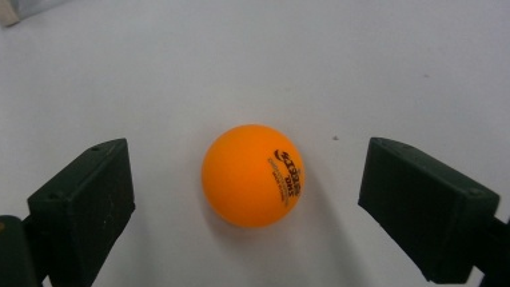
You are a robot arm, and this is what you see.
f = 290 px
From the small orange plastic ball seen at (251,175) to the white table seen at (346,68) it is 9 cm.
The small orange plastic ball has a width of 4 cm.
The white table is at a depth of 15 cm.
